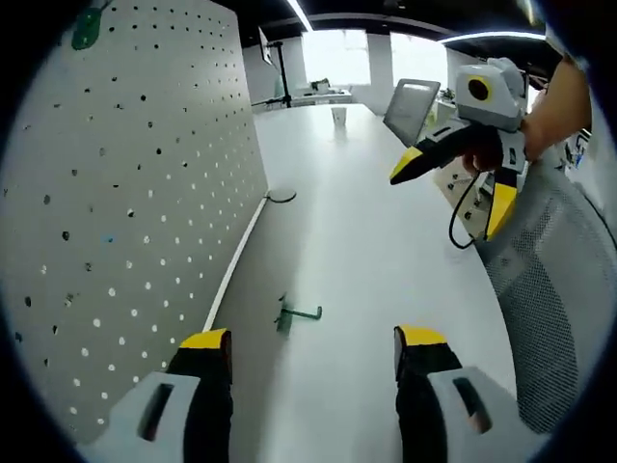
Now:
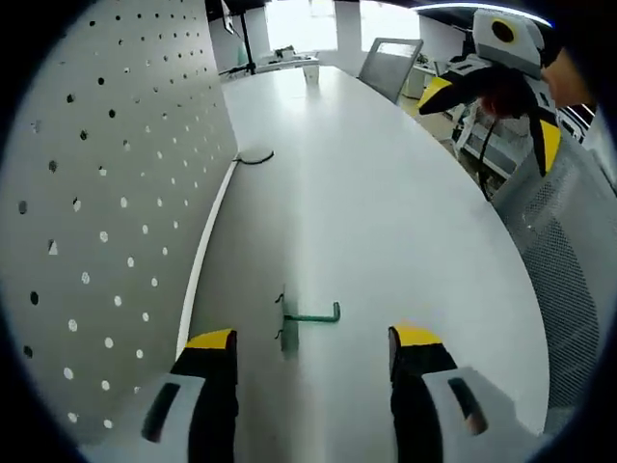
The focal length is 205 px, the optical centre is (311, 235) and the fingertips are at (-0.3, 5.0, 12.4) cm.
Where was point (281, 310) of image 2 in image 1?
[281, 305]
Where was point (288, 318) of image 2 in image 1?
[285, 311]
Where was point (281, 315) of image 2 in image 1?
[281, 308]
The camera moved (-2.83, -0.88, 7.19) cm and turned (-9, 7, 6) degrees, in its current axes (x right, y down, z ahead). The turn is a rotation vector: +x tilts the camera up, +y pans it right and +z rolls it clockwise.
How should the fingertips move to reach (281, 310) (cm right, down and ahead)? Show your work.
Match in image 1: (281, 305)
Lens distortion: small
Corrected for the turn = (281, 305) rotated by (9, -7, -6) degrees = (262, 276)
Shift in y = 276 − 310 = -34 px
Pixels from centre = 276 − 235 = 41 px
Depth = (focal length × move down − pixels from centre × move ahead) ÷ shift = (205 × (-0.88) − 41 × 7.19) ÷ (-34) = (-180.4 − 294.79) ÷ (-34) = -475.19 ÷ (-34) = 14.0 cm
Right of the camera ≈ -2.2 cm
Down from the camera ≈ 5.4 cm
Offset = (right, down, depth) − fingertips = (-2.2, 5.4, 14.0) − (-0.3, 5.0, 12.4) = (-1.9, 0.4, 1.6) cm
Would closing now pinch that exact spot? no
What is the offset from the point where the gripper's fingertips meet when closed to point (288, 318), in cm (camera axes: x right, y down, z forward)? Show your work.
Match in image 1: (285, 311)
Lens distortion: small
Corrected for the turn = (285, 311) rotated by (9, -7, -6) degrees = (267, 281)
Shift in y = 281 − 318 = -37 px
Pixels from centre = 281 − 235 = 46 px
Depth = (focal length × move down − pixels from centre × move ahead) ÷ shift = (205 × (-0.88) − 46 × 7.19) ÷ (-37) = (-180.4 − 330.74) ÷ (-37) = -511.14 ÷ (-37) = 13.8 cm
Right of the camera ≈ -1.6 cm
Down from the camera ≈ 6.0 cm
Offset = (right, down, depth) − fingertips = (-1.6, 6.0, 13.8) − (-0.3, 5.0, 12.4) = (-1.3, 1.0, 1.4) cm
Would closing now pinch that exact spot? maybe
